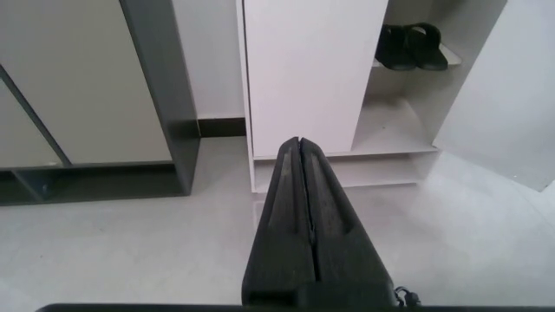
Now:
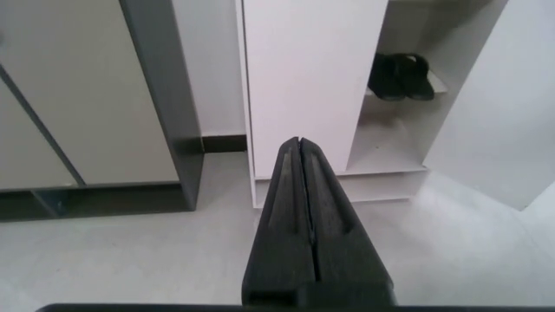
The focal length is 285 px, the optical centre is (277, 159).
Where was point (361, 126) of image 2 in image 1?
[366, 106]
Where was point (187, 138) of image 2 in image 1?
[183, 121]
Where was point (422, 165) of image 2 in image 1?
[432, 145]
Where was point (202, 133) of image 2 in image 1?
[198, 116]
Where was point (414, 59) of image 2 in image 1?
[423, 32]
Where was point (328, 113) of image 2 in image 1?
[333, 84]
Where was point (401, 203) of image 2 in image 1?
[410, 187]
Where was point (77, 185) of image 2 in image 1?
[62, 164]
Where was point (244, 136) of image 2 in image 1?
[242, 119]
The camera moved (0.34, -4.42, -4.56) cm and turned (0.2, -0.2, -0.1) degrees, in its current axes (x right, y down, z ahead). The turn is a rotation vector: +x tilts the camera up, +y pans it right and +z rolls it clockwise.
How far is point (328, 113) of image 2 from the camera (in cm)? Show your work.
In image 1: (333, 84)
Lens distortion: small
Corrected for the turn = (333, 84) rotated by (-0.2, 0.2, 0.1) degrees = (334, 85)
Parallax in y = 85 - 113 = -28 px
Pixels from centre = 85 - 159 = -74 px
Depth = (focal length * move down - pixels from centre * move ahead) / parallax = (285 * (-4.42) - (-74) * (-4.56)) / (-28) = (-1259.7 - 337.44) / (-28) = -1597.14 / (-28) = 57.0 cm
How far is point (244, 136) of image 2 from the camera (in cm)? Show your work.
In image 1: (242, 119)
Lens distortion: small
Corrected for the turn = (242, 119) rotated by (-0.2, 0.2, 0.1) degrees = (243, 120)
Parallax in y = 120 - 136 = -16 px
Pixels from centre = 120 - 159 = -39 px
Depth = (focal length * move down - pixels from centre * move ahead) / parallax = (285 * (-4.42) - (-39) * (-4.56)) / (-16) = (-1259.7 - 177.84) / (-16) = -1437.54 / (-16) = 89.8 cm
